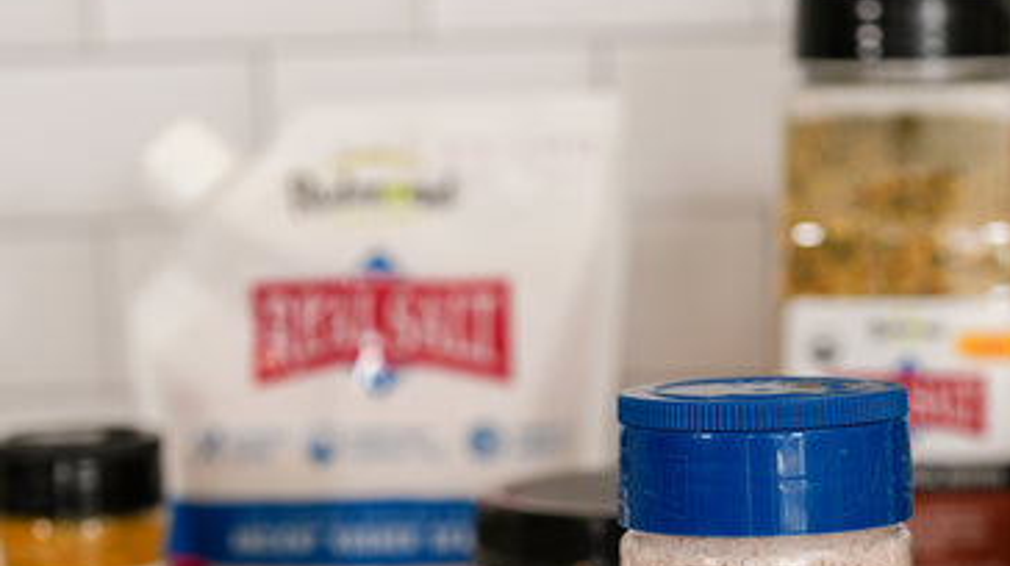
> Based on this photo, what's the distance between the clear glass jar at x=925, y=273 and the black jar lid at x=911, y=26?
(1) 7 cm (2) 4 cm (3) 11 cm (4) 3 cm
1
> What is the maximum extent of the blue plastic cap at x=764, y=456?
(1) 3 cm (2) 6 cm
2
